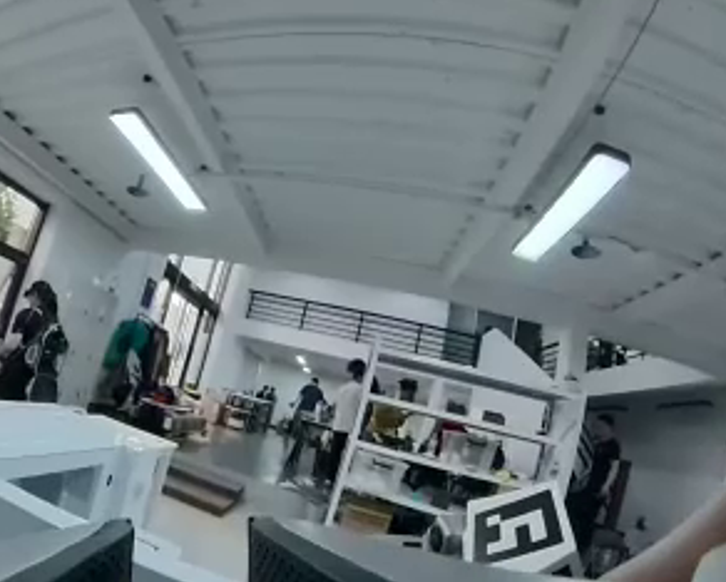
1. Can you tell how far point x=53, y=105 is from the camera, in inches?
Around 80.5 inches
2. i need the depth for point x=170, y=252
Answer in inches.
Around 157.5 inches
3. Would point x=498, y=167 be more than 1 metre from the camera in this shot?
Yes
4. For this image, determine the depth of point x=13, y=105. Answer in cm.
Around 196.0 centimetres
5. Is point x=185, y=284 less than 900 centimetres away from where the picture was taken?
Yes
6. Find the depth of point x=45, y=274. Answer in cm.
Around 283.8 centimetres
